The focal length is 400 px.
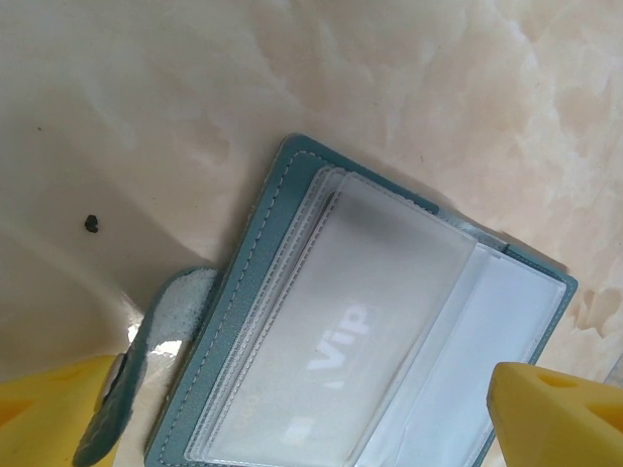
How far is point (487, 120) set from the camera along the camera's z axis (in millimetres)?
133

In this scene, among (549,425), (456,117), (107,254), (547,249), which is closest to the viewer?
(549,425)

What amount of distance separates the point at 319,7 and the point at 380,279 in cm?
7.9

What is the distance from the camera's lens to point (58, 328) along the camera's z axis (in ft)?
0.305

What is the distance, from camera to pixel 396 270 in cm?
12.8

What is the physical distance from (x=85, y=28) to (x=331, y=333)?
9.8 centimetres

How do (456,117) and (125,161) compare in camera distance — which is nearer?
(125,161)

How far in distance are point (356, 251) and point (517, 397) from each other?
56 millimetres

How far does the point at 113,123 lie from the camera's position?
0.281 ft

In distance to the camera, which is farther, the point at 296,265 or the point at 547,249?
the point at 547,249

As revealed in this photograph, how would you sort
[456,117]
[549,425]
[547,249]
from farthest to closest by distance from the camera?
[547,249]
[456,117]
[549,425]

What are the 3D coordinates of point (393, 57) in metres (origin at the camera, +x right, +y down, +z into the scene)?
(0.023, -0.049, 0.110)

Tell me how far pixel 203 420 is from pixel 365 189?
82 mm

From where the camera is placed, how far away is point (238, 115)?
9.7cm

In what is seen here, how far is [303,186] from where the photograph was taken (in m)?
0.109

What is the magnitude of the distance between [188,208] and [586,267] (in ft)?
0.611

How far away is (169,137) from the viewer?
9.1 cm

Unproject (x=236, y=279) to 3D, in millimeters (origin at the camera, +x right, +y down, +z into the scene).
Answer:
(-20, 13, 108)

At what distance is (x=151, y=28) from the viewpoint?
8.4 centimetres

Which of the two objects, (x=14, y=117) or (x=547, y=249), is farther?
(x=547, y=249)

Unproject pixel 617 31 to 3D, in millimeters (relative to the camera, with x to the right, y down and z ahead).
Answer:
(114, -75, 148)

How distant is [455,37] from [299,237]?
0.075 m

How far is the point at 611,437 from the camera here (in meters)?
0.061
